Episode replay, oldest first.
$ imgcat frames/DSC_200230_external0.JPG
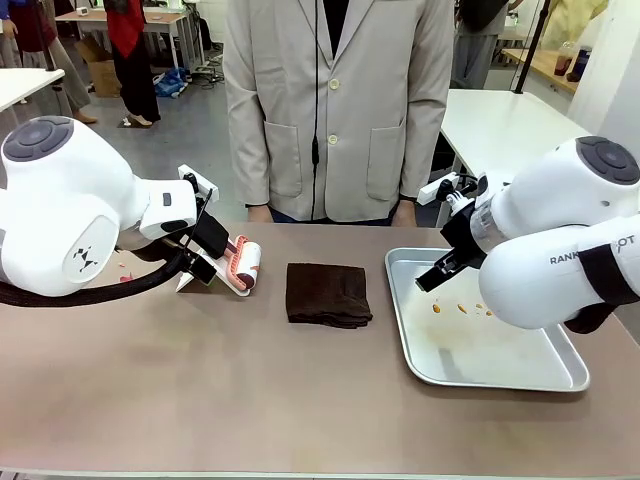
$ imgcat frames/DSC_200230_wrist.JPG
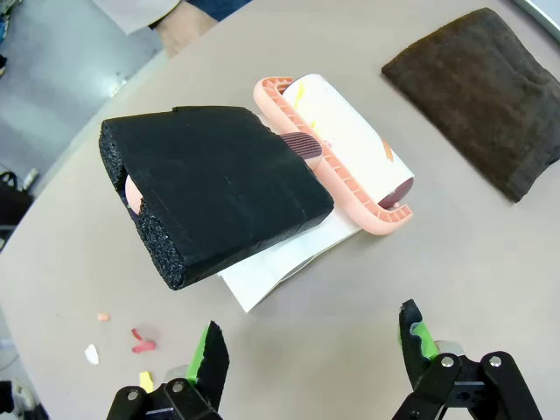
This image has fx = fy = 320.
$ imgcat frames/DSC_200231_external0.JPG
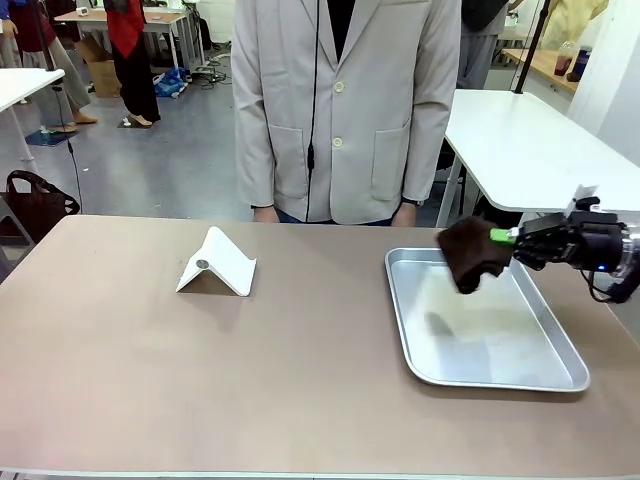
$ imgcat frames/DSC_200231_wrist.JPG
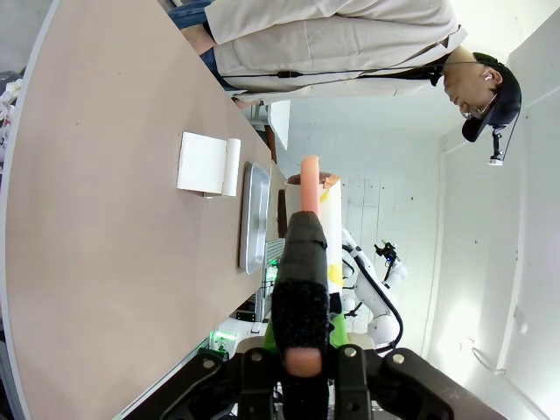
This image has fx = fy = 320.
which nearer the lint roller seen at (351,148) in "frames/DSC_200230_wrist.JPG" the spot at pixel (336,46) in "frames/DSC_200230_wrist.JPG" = the lint roller seen at (351,148) in "frames/DSC_200230_wrist.JPG"
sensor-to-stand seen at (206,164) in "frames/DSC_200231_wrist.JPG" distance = 21.9 inches
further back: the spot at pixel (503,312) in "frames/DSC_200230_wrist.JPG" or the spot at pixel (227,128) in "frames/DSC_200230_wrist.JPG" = the spot at pixel (503,312) in "frames/DSC_200230_wrist.JPG"
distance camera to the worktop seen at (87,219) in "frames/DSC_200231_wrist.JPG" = 12.3 inches
